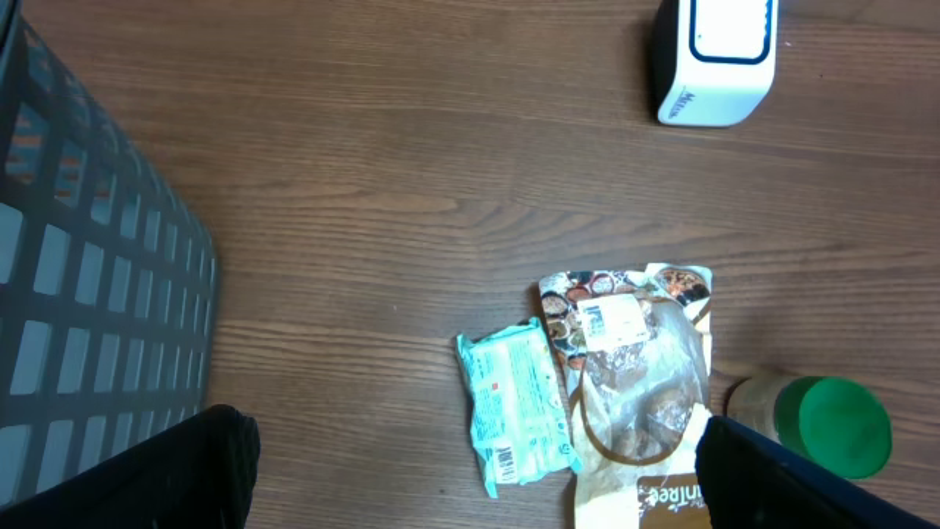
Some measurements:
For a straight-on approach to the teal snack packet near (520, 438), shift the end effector 4 centimetres right and 20 centimetres down.
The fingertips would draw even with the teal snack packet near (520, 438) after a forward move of 20 centimetres.
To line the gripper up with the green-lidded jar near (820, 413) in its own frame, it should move 23 centimetres right and 16 centimetres down.
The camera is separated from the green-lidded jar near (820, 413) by 32 centimetres.
